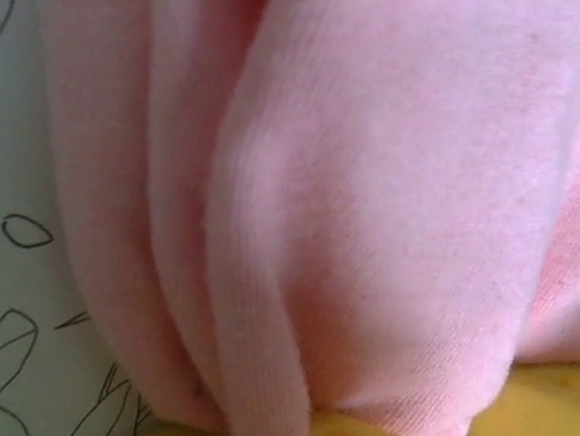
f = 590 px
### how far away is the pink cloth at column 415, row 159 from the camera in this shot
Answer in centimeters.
8.2

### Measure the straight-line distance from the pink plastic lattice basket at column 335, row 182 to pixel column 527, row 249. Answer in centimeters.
Not in view.

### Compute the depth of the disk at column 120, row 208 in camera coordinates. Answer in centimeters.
No disk in view.

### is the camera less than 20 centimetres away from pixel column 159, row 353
Yes.

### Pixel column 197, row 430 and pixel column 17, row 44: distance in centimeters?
5.5

